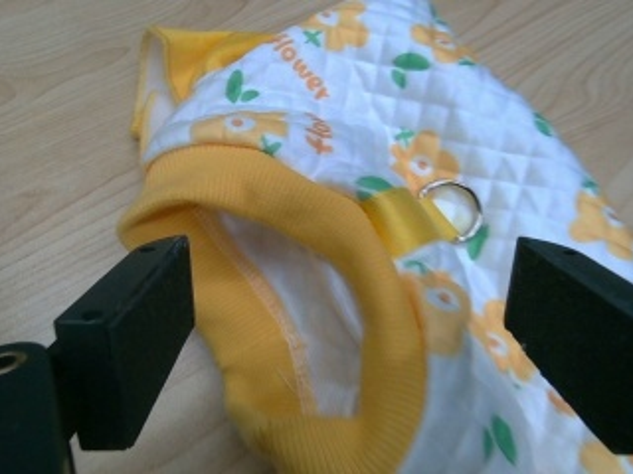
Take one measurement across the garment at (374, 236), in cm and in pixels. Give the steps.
Real span ~ 16.9 cm
Edges: (121, 236), (630, 236)
Span in the image = 630 - 121 = 509 px
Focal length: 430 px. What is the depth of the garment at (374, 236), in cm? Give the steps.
Distance = focal length * real span / span in the image = 430 * 16.9 / 509 = 14.3 cm
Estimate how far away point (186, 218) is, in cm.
14.2
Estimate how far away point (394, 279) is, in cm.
11.6
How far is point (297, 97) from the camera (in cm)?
15.8
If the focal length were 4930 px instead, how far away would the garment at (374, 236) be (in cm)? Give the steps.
Distance = focal length * real span / span in the image = 4930 * 16.9 / 509 = 163.7 cm
